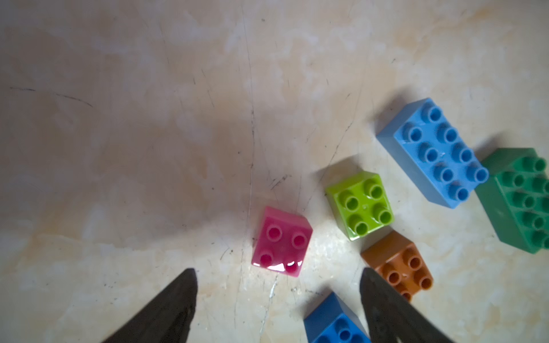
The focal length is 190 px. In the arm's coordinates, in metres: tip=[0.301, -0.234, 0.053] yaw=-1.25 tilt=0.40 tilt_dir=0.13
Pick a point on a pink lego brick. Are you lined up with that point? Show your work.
Pink lego brick: pixel (286, 230)
Where the gripper would land: (274, 255)
Error right in the image ≈ 0.008 m
Error up in the image ≈ 0.013 m
Image right, in the arm's axes = (cos(yaw), sin(yaw)) = (cos(-1.25), sin(-1.25)) = (0.315, -0.949)
Image up, in the arm's axes = (-sin(yaw), cos(yaw)) = (0.949, 0.315)
Move = error right × image right + error up × image up = 0.008 × (0.315, -0.949) + 0.013 × (0.949, 0.315) = (0.015, -0.003) m
Target = tip + move = (0.301, -0.234) + (0.015, -0.003) = (0.316, -0.237) m
Distance to move = √(0.015² + (-0.003)²) = 0.015 m
Lined up (within 0.02 m)? 0.015 < 0.02, so yes
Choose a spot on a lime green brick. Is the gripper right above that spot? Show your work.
Lime green brick: pixel (357, 197)
Where the gripper would land: (274, 255)
Error right in the image ≈ 0.052 m
Error up in the image ≈ 0.032 m
Image right, in the arm's axes = (cos(yaw), sin(yaw)) = (cos(-1.25), sin(-1.25)) = (0.315, -0.949)
Image up, in the arm's axes = (-sin(yaw), cos(yaw)) = (0.949, 0.315)
Move = error right × image right + error up × image up = 0.052 × (0.315, -0.949) + 0.032 × (0.949, 0.315) = (0.047, -0.039) m
Target = tip + move = (0.301, -0.234) + (0.047, -0.039) = (0.348, -0.273) m
Distance to move = √(0.047² + (-0.039)²) = 0.061 m
Lined up (within 0.02 m)? 0.061 ≥ 0.02, so no
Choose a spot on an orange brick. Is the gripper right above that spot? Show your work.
Orange brick: pixel (393, 256)
Where the gripper would land: (274, 255)
Error right in the image ≈ 0.078 m
Error up in the image ≈ -0.006 m
Image right, in the arm's axes = (cos(yaw), sin(yaw)) = (cos(-1.25), sin(-1.25)) = (0.315, -0.949)
Image up, in the arm's axes = (-sin(yaw), cos(yaw)) = (0.949, 0.315)
Move = error right × image right + error up × image up = 0.078 × (0.315, -0.949) + (-0.006) × (0.949, 0.315) = (0.019, -0.076) m
Target = tip + move = (0.301, -0.234) + (0.019, -0.076) = (0.320, -0.310) m
Distance to move = √(0.019² + (-0.076)²) = 0.078 m
Lined up (within 0.02 m)? 0.078 ≥ 0.02, so no
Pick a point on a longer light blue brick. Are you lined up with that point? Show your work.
Longer light blue brick: pixel (424, 143)
Where the gripper would land: (274, 255)
Error right in the image ≈ 0.093 m
Error up in the image ≈ 0.063 m
Image right, in the arm's axes = (cos(yaw), sin(yaw)) = (cos(-1.25), sin(-1.25)) = (0.315, -0.949)
Image up, in the arm's axes = (-sin(yaw), cos(yaw)) = (0.949, 0.315)
Move = error right × image right + error up × image up = 0.093 × (0.315, -0.949) + 0.063 × (0.949, 0.315) = (0.089, -0.068) m
Target = tip + move = (0.301, -0.234) + (0.089, -0.068) = (0.390, -0.302) m
Distance to move = √(0.089² + (-0.068)²) = 0.112 m
Lined up (within 0.02 m)? 0.112 ≥ 0.02, so no
